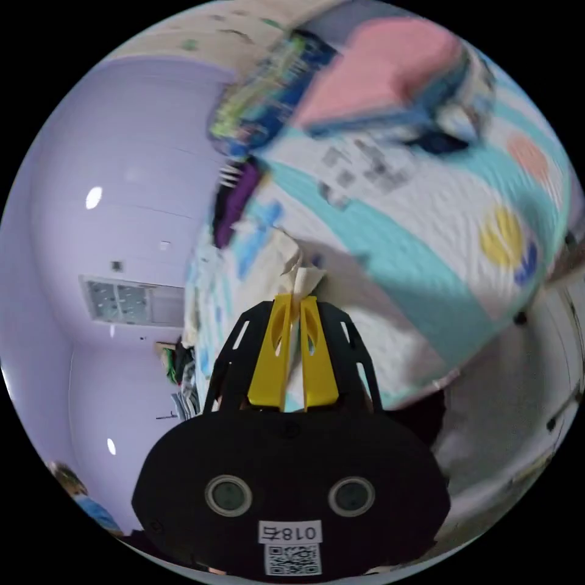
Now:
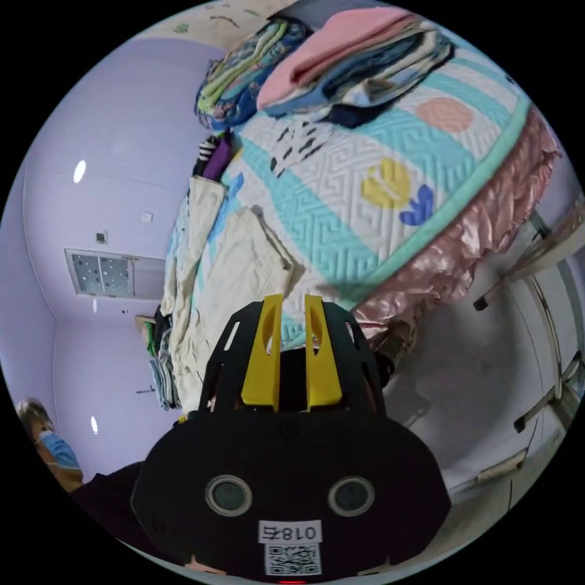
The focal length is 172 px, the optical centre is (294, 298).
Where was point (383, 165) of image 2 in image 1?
[498, 214]
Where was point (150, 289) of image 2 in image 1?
[169, 316]
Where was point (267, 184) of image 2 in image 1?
[321, 215]
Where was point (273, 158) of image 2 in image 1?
[323, 183]
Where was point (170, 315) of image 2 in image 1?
[192, 348]
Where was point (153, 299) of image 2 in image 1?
[173, 326]
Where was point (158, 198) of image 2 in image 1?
[175, 226]
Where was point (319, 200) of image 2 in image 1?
[429, 250]
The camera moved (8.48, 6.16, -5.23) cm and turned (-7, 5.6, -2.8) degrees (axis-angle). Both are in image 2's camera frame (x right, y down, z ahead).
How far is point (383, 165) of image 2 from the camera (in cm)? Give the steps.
Match in image 1: (498, 214)
Lens distortion: too large to triangulate
Depth ≈ 13.1 cm
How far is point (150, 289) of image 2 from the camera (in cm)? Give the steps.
Match in image 1: (169, 316)
Lens distortion: too large to triangulate
Depth ≈ 198.1 cm
